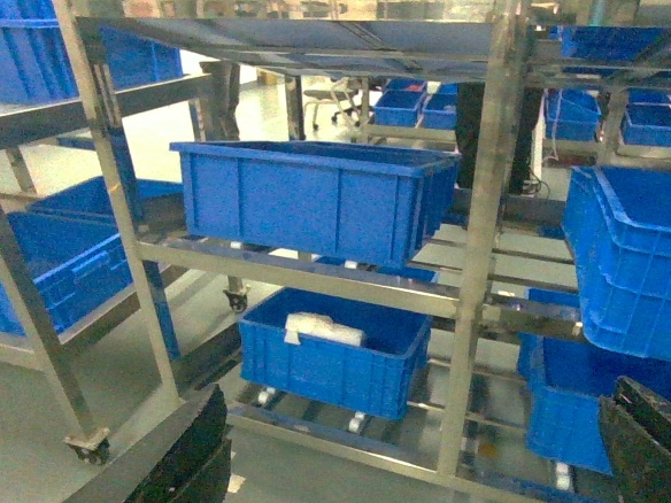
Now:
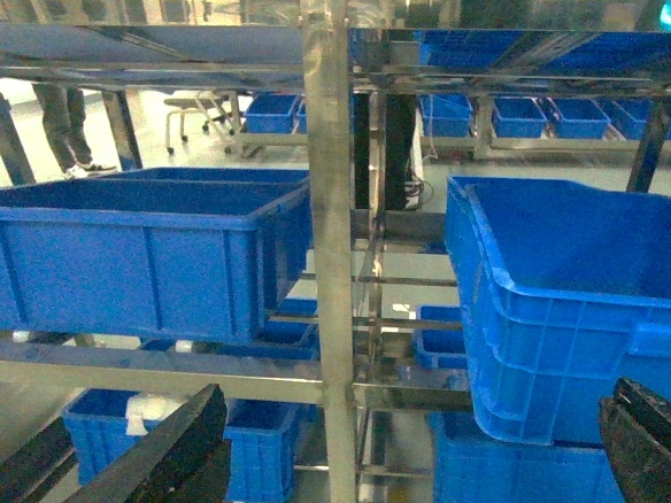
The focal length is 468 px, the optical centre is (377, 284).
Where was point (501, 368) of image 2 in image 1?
[611, 289]
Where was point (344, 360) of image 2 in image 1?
[479, 283]
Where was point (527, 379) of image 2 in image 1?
[632, 299]
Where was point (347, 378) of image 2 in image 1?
[479, 299]
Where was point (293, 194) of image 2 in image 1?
[444, 160]
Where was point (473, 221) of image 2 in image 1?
[598, 190]
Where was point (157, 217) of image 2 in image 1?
[350, 163]
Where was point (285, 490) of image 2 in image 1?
[399, 410]
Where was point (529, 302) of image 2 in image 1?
[641, 235]
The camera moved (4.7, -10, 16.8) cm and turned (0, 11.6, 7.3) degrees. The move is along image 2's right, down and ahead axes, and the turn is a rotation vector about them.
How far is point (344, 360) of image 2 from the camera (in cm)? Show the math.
Same point in image 1: (479, 283)
Lens distortion: small
Corrected for the turn = (479, 283) rotated by (0, -11.6, -7.3) degrees = (382, 276)
Shift in y = 276 − 360 = -84 px
Pixels from centre = 276 − 284 = -8 px
Depth = (focal length × move down − pixels from centre × move ahead) ÷ shift = (468 × (-10) − (-8) × 16.8) ÷ (-84) = (-4680 − (-134.4)) ÷ (-84) = -4545.6 ÷ (-84) = 54.1 cm
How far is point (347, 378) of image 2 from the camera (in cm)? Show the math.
Same point in image 1: (479, 299)
Lens distortion: small
Corrected for the turn = (479, 299) rotated by (0, -11.6, -7.3) degrees = (384, 292)
Shift in y = 292 − 378 = -86 px
Pixels from centre = 292 − 284 = 8 px
Depth = (focal length × move down − pixels from centre × move ahead) ÷ shift = (468 × (-10) − 8 × 16.8) ÷ (-86) = (-4680 − 134.4) ÷ (-86) = -4814.4 ÷ (-86) = 56.0 cm
